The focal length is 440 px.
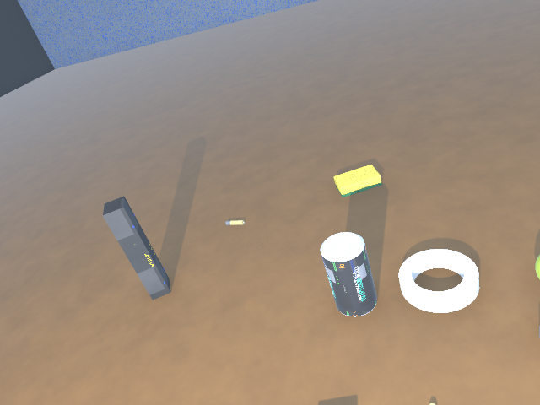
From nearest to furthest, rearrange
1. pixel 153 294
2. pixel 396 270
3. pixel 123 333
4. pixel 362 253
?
1. pixel 362 253
2. pixel 396 270
3. pixel 123 333
4. pixel 153 294

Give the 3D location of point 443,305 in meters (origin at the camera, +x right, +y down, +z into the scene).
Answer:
(0.251, 0.150, 0.635)

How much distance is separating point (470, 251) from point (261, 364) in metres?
0.39

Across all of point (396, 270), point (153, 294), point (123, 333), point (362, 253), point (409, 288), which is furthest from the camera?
point (153, 294)

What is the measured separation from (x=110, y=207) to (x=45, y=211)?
755 millimetres

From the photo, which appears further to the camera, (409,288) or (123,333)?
(123,333)

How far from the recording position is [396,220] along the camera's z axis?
0.85m

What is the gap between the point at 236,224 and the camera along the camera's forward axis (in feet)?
3.28

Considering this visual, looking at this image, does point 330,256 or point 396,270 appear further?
point 396,270

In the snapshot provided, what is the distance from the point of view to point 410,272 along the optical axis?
69.5 centimetres

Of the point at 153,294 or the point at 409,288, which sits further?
the point at 153,294

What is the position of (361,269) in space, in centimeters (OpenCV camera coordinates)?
(13.3, 9.7, 63.5)

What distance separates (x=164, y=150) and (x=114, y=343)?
0.88 metres

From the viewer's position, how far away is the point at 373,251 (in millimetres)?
796

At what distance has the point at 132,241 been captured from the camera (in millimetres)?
795

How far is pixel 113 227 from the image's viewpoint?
773 mm

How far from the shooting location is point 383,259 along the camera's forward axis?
0.77 meters

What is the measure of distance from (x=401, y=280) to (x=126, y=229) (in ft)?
1.56

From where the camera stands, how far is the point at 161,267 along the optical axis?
0.87 m

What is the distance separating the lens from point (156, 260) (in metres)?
0.85

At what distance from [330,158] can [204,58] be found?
183.1 cm

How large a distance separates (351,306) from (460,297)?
15.5 cm

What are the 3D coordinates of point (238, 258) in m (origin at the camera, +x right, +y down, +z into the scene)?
(-0.065, 0.115, 0.896)
